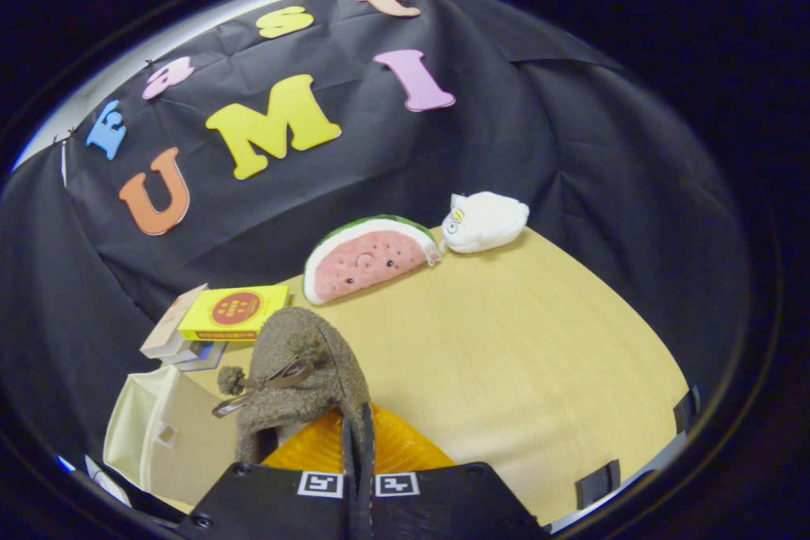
- How long is the watermelon toy at column 369, row 259 from one end to the other?
- 28.3cm
- From where this photo was taken, how far away is the white plush toy at column 485, row 222?
- 47.4cm
- what is distance of the yellow box to the camera
- 54.3cm
- Order the watermelon toy at column 369, row 259 and the tabletop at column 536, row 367 by distance to the camera: which is closest?
- The tabletop
- how far away is the tabletop from the watermelon toy at column 369, row 259
- 38.4cm
